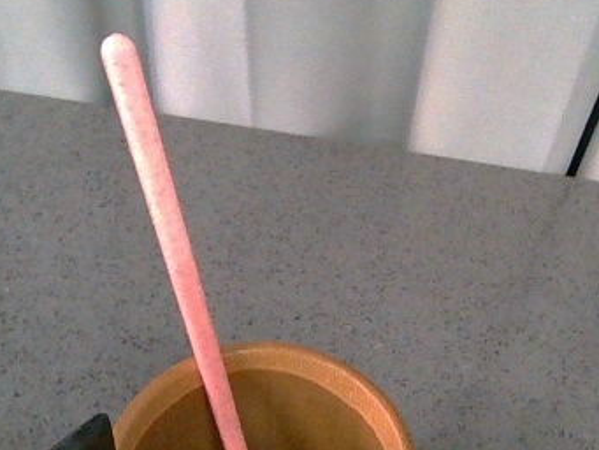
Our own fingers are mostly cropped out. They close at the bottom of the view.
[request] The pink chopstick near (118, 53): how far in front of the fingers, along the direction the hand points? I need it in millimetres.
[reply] 84 mm
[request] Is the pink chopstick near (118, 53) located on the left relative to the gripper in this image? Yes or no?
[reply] yes
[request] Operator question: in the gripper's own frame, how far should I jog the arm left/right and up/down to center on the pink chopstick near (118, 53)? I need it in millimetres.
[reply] left: 56 mm, up: 35 mm
